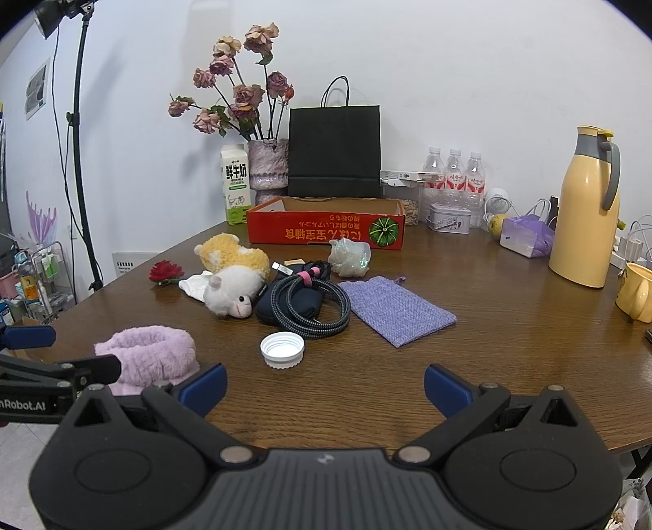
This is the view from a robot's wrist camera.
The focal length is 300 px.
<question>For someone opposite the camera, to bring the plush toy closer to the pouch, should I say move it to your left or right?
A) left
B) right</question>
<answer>A</answer>
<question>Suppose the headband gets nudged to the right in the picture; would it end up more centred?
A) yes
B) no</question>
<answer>A</answer>
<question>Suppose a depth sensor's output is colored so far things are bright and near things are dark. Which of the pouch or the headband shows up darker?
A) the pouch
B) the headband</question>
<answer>B</answer>
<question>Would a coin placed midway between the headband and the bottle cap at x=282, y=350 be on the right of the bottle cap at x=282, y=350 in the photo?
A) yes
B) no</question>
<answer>B</answer>
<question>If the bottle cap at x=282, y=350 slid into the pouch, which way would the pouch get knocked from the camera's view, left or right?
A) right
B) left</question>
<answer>A</answer>
